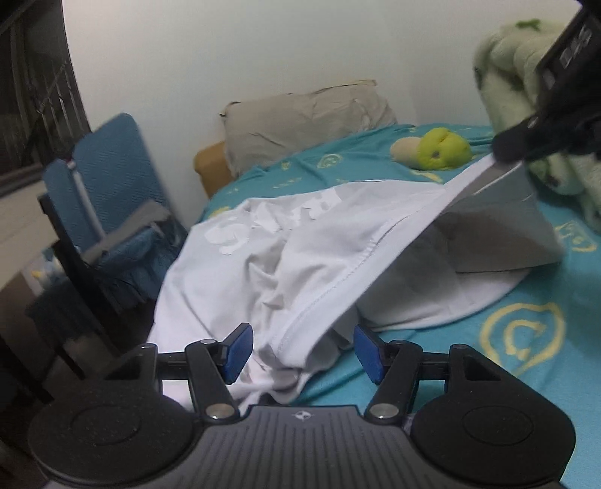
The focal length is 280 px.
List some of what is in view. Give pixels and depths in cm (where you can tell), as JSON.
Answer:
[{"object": "grey pillow", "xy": [304, 120], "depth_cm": 92.8}, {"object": "teal bed sheet", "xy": [526, 339], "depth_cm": 14.2}, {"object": "blue chair", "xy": [113, 196], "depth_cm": 103.1}, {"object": "white T-shirt", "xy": [271, 263]}]

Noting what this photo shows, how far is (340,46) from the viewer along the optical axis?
99.8 cm

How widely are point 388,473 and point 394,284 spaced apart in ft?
0.580

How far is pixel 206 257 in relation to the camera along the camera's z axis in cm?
25.7

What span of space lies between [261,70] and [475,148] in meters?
0.941

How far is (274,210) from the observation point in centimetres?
30.8

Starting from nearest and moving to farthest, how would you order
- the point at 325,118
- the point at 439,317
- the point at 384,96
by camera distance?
1. the point at 439,317
2. the point at 325,118
3. the point at 384,96

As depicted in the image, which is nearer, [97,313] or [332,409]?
[332,409]

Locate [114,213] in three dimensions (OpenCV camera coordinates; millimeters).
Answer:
(-871, -233, 1058)

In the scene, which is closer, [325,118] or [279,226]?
[279,226]

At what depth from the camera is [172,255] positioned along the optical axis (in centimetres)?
89.0

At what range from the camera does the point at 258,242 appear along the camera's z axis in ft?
0.836

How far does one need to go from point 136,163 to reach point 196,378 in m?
1.276

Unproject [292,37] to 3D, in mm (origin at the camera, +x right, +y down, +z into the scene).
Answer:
(-46, -1013, 945)

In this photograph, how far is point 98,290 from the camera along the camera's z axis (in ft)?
1.996

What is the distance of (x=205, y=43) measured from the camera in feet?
2.893

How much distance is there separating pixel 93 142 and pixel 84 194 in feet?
0.859

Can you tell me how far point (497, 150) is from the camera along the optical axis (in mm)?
77
